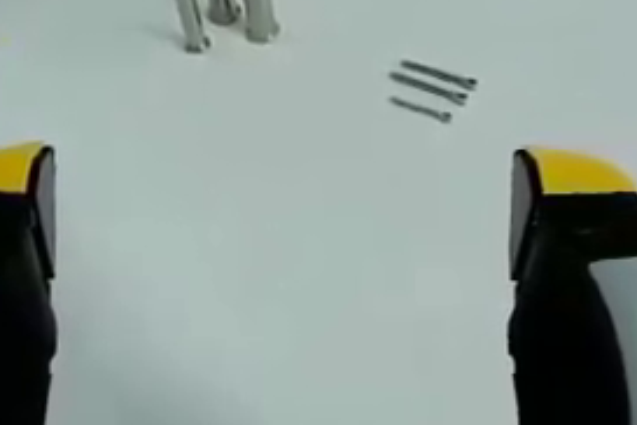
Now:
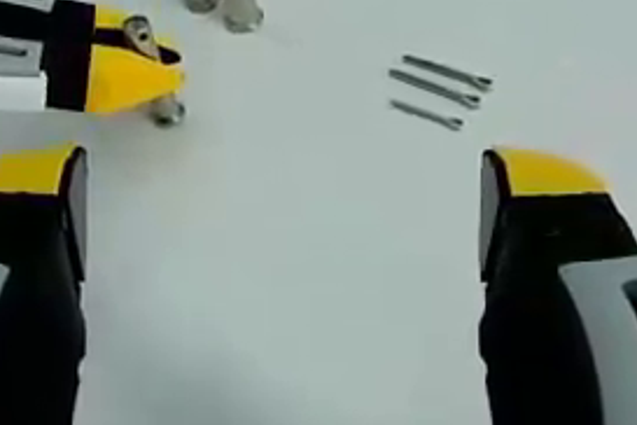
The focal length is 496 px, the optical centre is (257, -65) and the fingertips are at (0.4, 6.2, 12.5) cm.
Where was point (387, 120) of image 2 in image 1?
[388, 119]
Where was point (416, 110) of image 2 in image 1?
[412, 106]
